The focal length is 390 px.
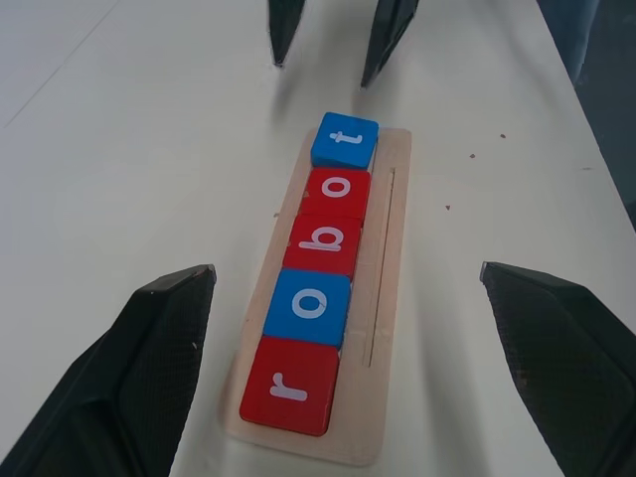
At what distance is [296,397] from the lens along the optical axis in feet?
0.406

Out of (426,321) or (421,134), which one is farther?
(421,134)

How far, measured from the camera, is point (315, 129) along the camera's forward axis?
0.746 ft

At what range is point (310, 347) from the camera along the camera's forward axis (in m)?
0.133

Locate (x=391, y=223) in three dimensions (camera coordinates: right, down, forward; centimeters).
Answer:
(3.3, -0.8, 17.6)

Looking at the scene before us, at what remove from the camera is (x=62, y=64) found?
0.310 metres

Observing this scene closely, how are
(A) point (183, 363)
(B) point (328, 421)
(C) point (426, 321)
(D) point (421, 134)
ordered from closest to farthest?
1. (A) point (183, 363)
2. (B) point (328, 421)
3. (C) point (426, 321)
4. (D) point (421, 134)

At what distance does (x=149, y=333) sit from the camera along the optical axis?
0.067m

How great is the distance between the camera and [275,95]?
25.1 cm

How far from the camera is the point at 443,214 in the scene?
0.193 metres

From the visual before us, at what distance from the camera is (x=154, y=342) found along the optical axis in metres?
0.067

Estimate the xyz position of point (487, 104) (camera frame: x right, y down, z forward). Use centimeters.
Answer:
(10.3, -8.2, 23.6)

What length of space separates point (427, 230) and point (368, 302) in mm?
58

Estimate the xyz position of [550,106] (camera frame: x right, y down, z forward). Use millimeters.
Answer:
(139, -80, 232)

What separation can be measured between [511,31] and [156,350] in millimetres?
319

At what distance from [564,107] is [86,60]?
348 millimetres

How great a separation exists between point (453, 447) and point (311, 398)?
55 millimetres

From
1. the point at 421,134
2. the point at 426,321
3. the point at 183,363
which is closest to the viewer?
the point at 183,363

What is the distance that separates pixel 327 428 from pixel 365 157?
0.388 ft

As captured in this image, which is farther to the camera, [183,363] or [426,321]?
[426,321]

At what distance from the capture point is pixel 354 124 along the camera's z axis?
198 mm

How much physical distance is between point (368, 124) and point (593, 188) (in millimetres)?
119

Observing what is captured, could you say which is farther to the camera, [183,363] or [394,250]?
[394,250]
